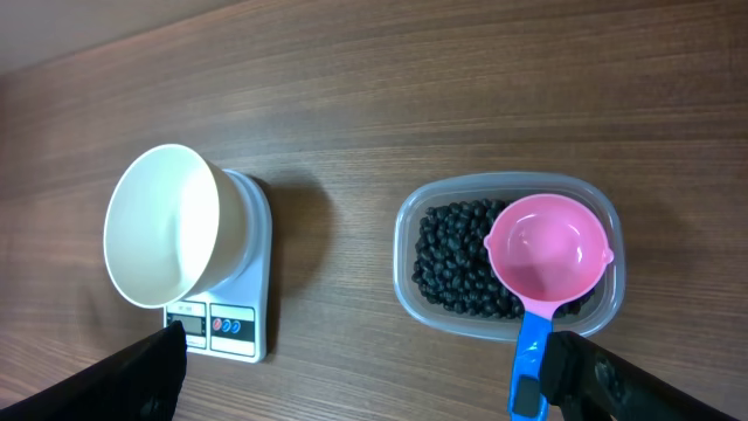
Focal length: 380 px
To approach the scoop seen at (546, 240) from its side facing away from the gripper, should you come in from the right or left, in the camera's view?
right
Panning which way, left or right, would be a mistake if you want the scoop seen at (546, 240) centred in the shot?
left
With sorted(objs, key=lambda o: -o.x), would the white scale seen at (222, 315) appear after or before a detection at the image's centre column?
after
